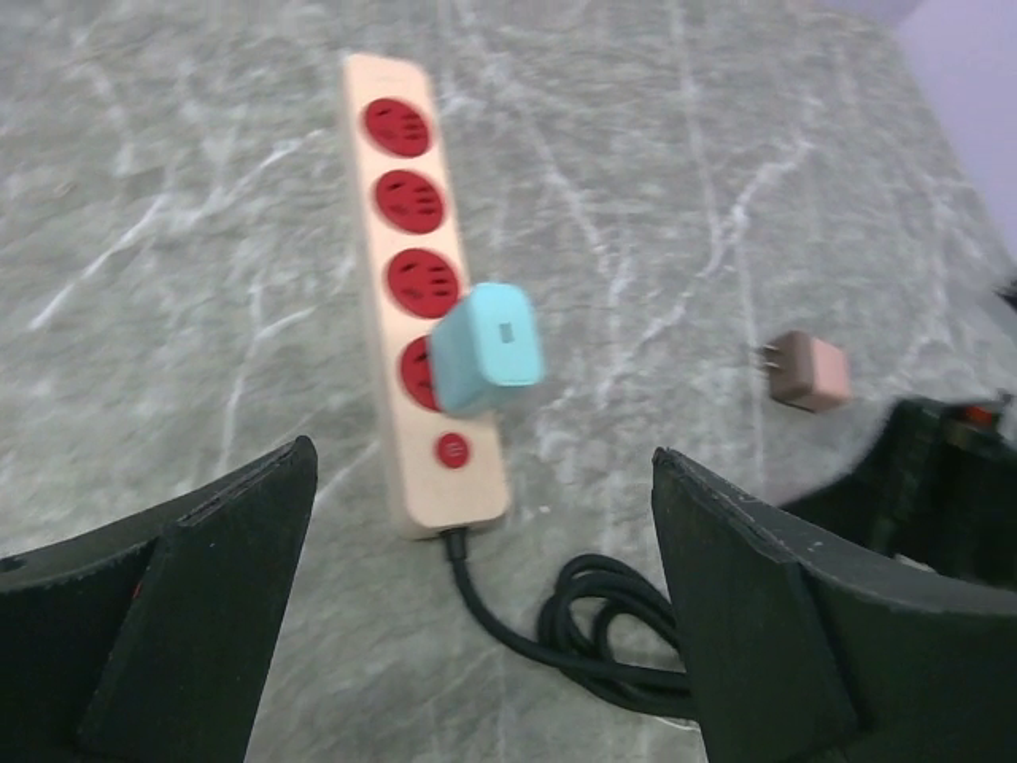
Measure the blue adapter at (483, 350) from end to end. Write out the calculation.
Actual size ≈ 4.5 cm
Edges: (471, 290), (495, 403)
Size in the image = √((495 − 471)² + (403 − 290)²) = 116 px
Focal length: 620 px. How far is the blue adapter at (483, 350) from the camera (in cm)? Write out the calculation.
Distance from the camera = focal length × actual size / size in the image = 620 × 4.5 / 116 = 24.1 cm
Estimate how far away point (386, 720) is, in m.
0.242
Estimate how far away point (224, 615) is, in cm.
10.3
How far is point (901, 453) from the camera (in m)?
0.252
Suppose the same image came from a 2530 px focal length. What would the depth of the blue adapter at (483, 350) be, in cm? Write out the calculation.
Distance from the camera = focal length × actual size / size in the image = 2530 × 4.5 / 116 = 98.1 cm
